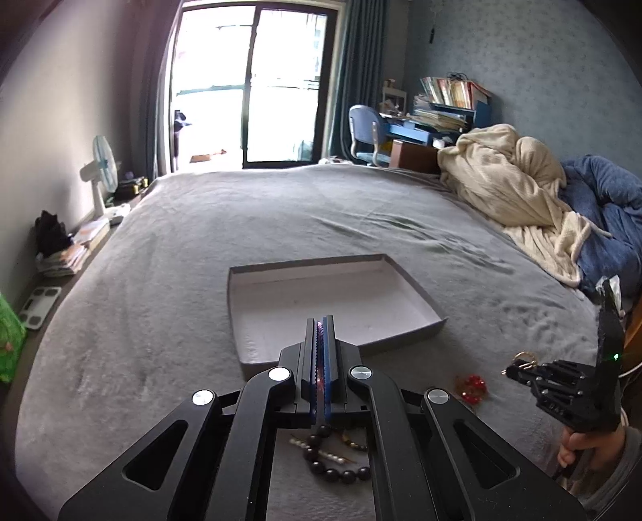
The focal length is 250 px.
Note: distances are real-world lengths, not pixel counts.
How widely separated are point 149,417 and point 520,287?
0.791 meters

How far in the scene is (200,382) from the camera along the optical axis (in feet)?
0.768

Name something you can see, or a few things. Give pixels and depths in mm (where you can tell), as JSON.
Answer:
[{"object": "fan", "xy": [102, 168]}, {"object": "pink cord bracelet", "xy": [319, 341]}, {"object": "grey cardboard tray", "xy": [249, 345], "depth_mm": 291}, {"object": "cream blanket", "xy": [514, 200], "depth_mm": 792}]

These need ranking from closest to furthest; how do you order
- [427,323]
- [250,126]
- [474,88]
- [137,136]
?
1. [427,323]
2. [474,88]
3. [137,136]
4. [250,126]

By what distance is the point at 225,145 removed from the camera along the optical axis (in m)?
2.493

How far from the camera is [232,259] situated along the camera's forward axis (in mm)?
454

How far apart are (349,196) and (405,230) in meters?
0.271

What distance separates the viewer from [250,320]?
33.1cm

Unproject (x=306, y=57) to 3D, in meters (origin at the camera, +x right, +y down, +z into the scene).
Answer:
(-0.162, -2.256, 1.979)

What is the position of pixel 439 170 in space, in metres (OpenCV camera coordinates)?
(0.720, -0.573, 1.306)

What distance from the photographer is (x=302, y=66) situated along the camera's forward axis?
203.3 cm

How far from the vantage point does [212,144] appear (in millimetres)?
2460

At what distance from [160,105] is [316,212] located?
87.63 inches

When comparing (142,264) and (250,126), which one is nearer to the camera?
(142,264)

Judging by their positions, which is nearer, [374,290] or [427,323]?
[427,323]

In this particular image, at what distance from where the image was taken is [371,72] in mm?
1909

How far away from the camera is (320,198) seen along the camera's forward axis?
0.807 m

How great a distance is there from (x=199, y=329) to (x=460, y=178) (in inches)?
50.76
